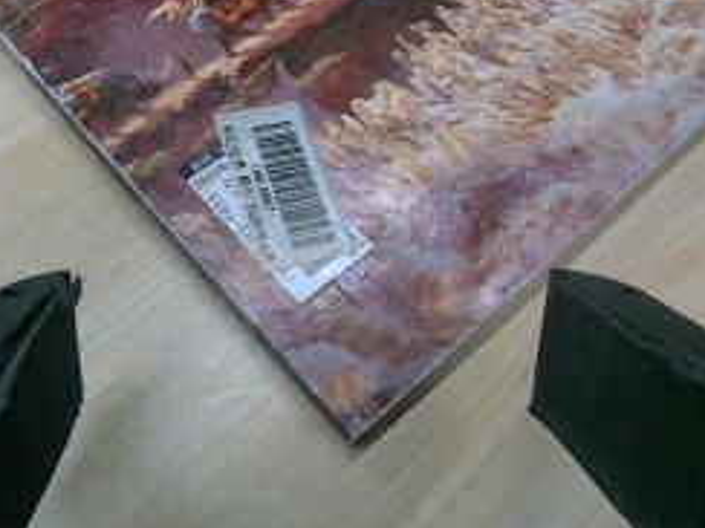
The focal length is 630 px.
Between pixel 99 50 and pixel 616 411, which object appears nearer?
pixel 616 411

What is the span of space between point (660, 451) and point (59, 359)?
74mm

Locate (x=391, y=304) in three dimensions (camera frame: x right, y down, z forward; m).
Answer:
(0.007, 0.008, 0.122)

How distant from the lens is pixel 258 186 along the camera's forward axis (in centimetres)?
12.9

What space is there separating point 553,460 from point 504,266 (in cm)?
3.7

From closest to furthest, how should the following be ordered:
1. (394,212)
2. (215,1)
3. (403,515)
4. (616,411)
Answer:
(616,411) → (403,515) → (394,212) → (215,1)

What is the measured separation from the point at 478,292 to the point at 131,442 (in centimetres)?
7.1

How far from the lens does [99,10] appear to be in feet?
0.476

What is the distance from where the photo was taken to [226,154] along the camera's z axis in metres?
0.132

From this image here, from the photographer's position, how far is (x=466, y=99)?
0.150 m

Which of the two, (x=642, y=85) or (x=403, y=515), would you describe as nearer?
(x=403, y=515)

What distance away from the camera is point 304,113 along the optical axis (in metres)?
0.140

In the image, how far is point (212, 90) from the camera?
0.139 meters

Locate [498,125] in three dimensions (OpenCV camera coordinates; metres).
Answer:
(0.032, -0.031, 0.148)

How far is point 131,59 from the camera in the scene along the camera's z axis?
0.457 feet

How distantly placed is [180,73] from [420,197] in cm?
6.1

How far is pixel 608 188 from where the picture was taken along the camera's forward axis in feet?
0.472

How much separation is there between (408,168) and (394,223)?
0.015 m

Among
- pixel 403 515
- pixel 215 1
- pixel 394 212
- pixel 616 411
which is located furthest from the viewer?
pixel 215 1

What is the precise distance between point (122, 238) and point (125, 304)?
1.5 centimetres

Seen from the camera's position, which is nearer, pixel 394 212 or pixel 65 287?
pixel 65 287

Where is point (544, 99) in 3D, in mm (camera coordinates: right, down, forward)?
(44, -39, 154)

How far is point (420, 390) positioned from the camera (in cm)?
12.1
